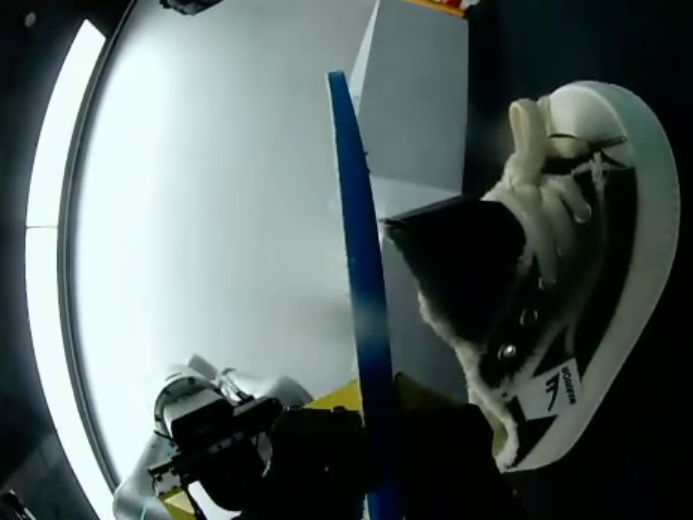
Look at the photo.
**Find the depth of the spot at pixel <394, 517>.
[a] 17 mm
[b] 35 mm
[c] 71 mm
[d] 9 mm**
[c] 71 mm

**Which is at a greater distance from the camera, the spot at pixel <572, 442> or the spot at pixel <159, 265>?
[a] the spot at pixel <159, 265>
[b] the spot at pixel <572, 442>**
[a] the spot at pixel <159, 265>

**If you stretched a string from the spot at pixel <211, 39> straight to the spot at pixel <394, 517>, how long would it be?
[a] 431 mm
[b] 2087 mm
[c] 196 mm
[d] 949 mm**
[b] 2087 mm

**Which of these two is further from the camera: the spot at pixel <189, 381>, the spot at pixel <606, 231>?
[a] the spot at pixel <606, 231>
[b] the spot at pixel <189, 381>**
[b] the spot at pixel <189, 381>

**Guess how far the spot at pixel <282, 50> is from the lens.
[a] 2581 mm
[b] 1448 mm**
[b] 1448 mm

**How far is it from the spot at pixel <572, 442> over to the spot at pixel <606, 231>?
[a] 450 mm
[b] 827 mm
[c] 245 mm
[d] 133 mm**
[d] 133 mm

